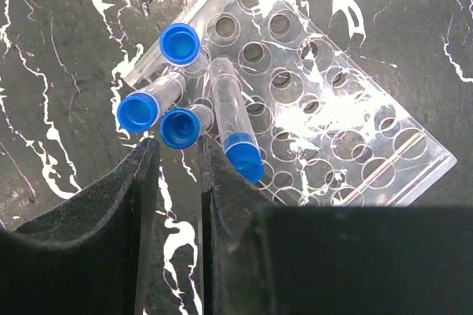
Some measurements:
Prompt: Which way should someone move the blue-capped tube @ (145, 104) so it appears centred left-to-right in the photo, with the camera unchanged?
Response: Right.

Prompt: I need the image direction: is the blue cap @ (180, 39) up or down from the blue-capped tube in this shot?
Response: Up.

Prompt: Moving the gripper 0.05 m ahead, are its fingertips carried past the blue cap @ (180, 39)? True or false?
Response: True.

